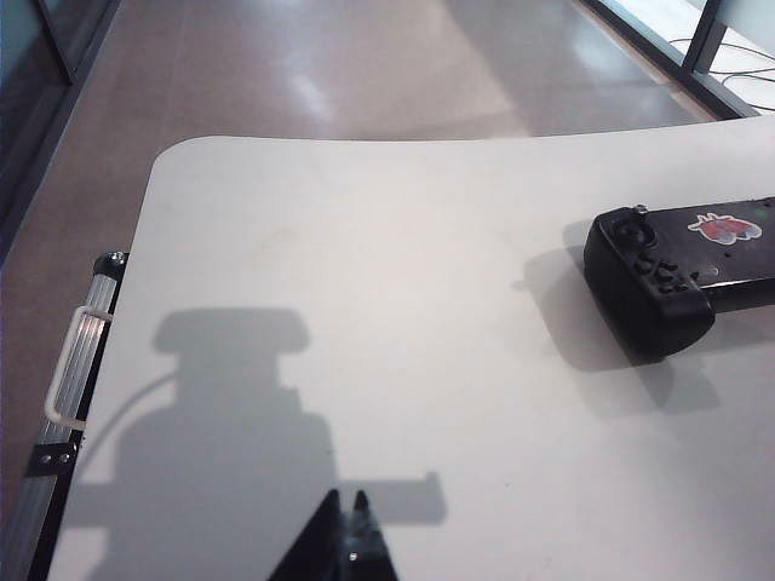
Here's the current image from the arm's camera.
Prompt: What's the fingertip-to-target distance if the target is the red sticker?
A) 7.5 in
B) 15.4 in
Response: B

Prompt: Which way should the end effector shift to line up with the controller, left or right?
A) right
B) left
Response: A

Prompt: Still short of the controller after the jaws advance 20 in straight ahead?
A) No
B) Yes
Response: A

